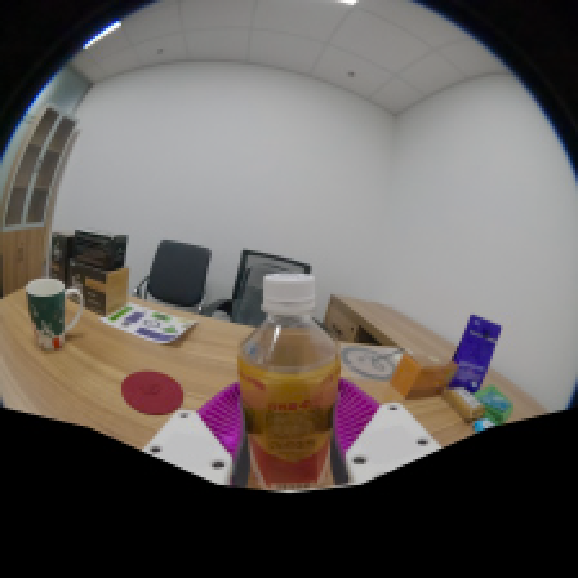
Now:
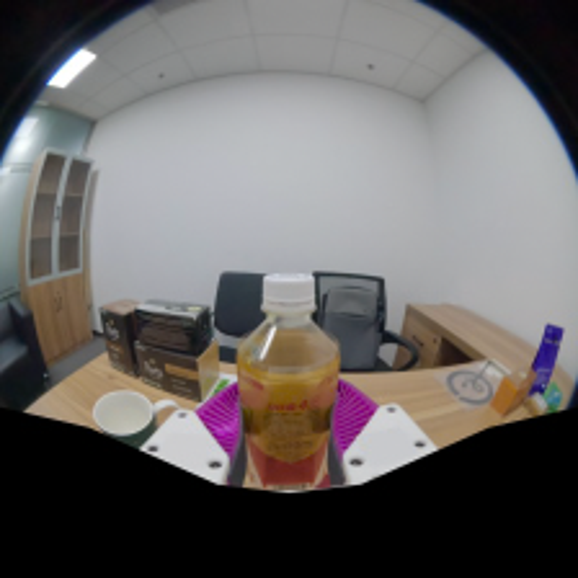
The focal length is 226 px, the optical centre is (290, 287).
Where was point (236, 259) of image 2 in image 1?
[177, 229]
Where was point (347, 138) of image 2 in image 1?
[306, 133]
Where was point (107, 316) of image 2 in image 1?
[56, 238]
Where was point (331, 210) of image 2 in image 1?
[274, 197]
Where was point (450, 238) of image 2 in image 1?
[389, 242]
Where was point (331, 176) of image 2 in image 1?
[281, 166]
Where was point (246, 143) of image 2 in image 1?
[212, 124]
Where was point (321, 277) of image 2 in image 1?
[249, 255]
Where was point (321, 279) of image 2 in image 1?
[248, 257]
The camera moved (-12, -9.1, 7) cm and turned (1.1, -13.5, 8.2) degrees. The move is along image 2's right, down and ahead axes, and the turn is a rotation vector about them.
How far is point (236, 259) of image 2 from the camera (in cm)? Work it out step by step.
Match in image 1: (177, 229)
Lens distortion: too large to triangulate
Depth by eye ≈ 146.7 cm
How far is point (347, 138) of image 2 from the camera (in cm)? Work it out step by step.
Match in image 1: (306, 133)
Lens distortion: too large to triangulate
Depth by eye ≈ 132.2 cm
